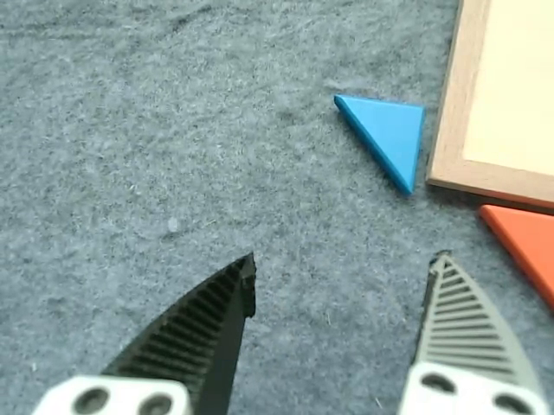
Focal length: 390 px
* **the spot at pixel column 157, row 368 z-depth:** 79 mm.
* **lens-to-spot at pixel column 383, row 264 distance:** 147 mm.
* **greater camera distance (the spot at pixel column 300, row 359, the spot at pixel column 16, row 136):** The spot at pixel column 16, row 136.
